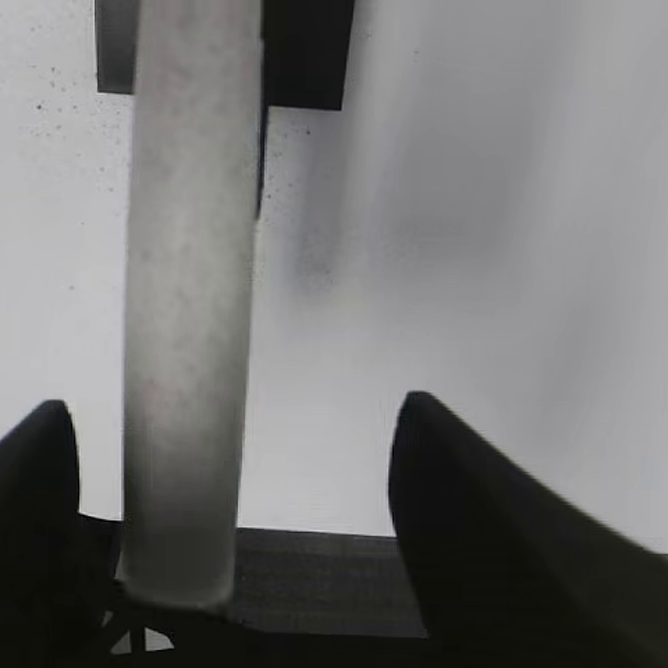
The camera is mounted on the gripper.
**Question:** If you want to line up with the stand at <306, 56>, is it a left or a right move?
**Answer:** Right

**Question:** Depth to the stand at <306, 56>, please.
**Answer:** 208 millimeters

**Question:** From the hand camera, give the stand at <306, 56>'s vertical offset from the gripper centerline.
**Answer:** 57 millimeters up

